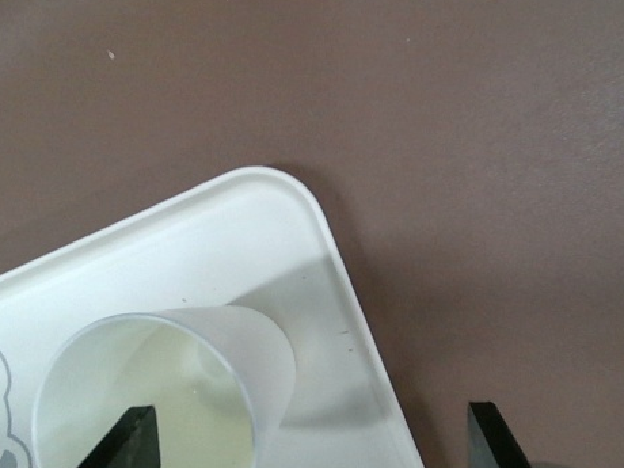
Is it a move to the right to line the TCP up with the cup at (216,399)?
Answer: no
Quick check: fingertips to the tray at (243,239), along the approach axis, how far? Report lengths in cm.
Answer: Around 8.5 cm forward.
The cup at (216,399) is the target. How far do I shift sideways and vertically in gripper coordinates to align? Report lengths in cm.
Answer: It's 4.9 cm left and 3.1 cm down.
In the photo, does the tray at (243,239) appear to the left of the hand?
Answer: yes
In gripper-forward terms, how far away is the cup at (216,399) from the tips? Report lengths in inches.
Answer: 3.0 in forward.
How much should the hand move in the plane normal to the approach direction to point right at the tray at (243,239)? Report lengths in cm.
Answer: Move 3.7 cm left and 4.2 cm up.
